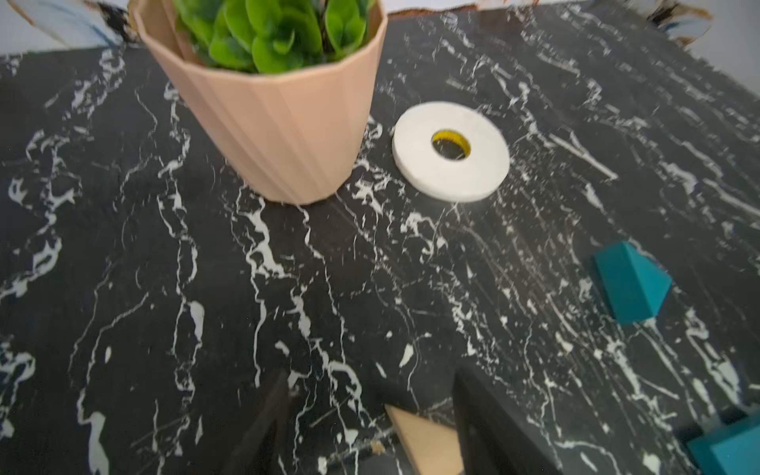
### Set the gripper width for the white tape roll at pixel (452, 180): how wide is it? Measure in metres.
I'd say 0.117 metres.

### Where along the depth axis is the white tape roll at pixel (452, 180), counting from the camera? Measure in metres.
The camera is 0.250 metres from the white tape roll at pixel (452, 180).

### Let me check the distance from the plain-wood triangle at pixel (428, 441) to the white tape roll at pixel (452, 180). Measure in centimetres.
I'd say 19.0 centimetres.

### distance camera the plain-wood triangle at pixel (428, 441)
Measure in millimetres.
Close to 162 millimetres.

